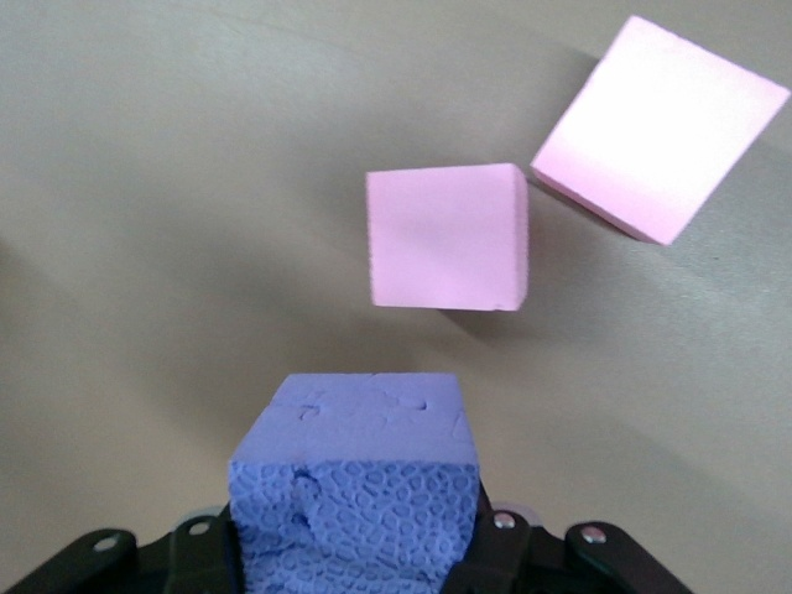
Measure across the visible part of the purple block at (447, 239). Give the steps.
Real size ≈ 5.8 cm
Edges: (447, 167), (447, 308)
Size in pixels = 308 - 167 = 141 px
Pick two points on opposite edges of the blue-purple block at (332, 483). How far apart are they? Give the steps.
Real size ≈ 5.9 cm
Edges: (229, 483), (478, 483)
Size in pixels = 478 - 229 = 249 px
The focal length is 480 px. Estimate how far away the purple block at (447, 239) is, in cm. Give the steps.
Distance = focal length * real size / size in pixels = 480 * 5.8 / 141 = 19.7 cm
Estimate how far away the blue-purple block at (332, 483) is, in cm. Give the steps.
Distance = focal length * real size / size in pixels = 480 * 5.9 / 249 = 11.4 cm
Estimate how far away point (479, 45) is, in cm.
24.0
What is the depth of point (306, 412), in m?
0.140
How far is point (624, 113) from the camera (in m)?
0.169
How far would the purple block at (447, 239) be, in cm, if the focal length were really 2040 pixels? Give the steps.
Distance = focal length * real size / size in pixels = 2040 * 5.8 / 141 = 83.9 cm
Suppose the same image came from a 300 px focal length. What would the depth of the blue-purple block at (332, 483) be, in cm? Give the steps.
Distance = focal length * real size / size in pixels = 300 * 5.9 / 249 = 7.1 cm
